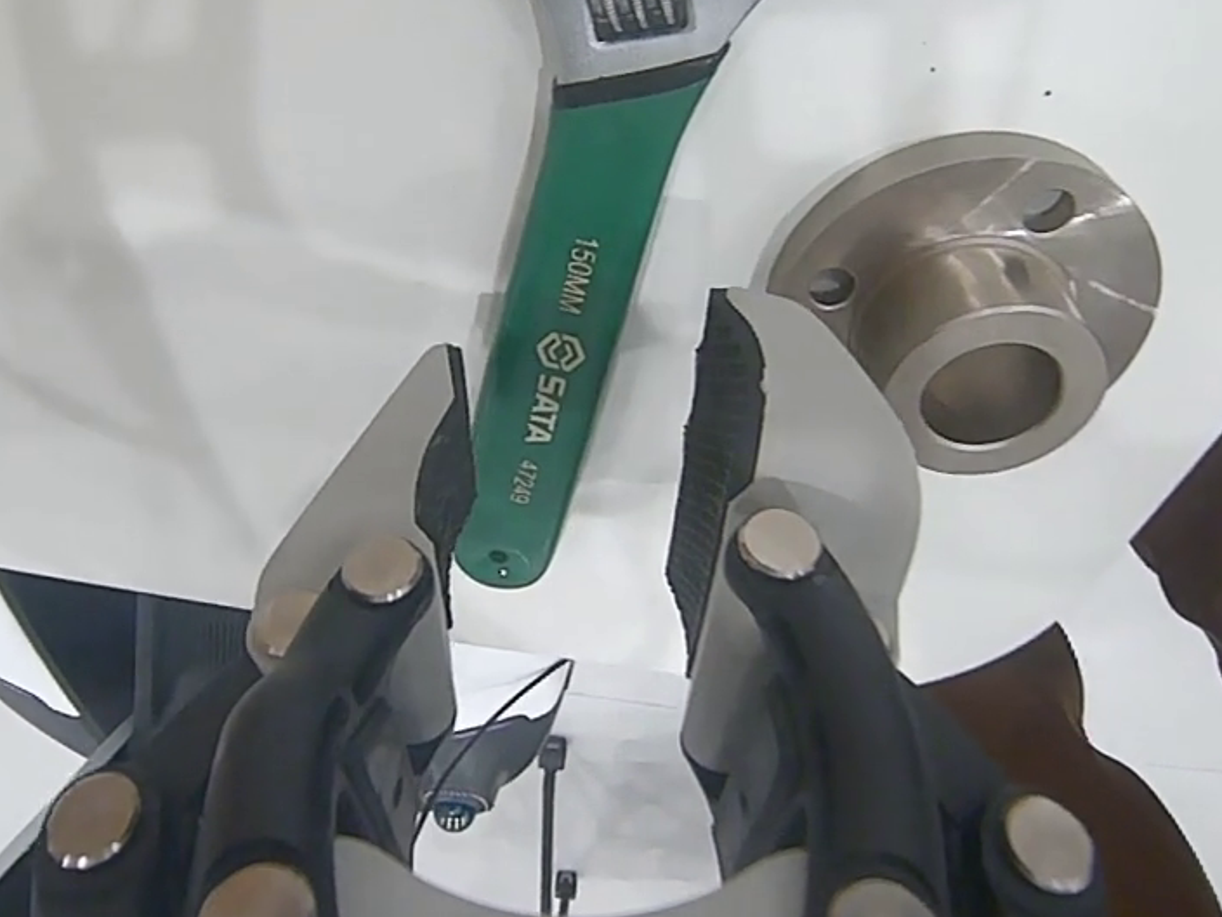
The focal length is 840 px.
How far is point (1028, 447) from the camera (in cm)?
11.7
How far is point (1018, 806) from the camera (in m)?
0.067
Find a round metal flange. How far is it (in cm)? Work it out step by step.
Location: (988, 273)
Edges: (877, 161), (1094, 410)
Size in pixels = √((1094 − 877)² + (410 − 161)²) = 330 px
Physical size ≈ 4.5 cm
Depth = focal length × physical size ÷ size in pixels = 840 × 4.5 ÷ 330 = 11.5 cm
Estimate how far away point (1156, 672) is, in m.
1.174
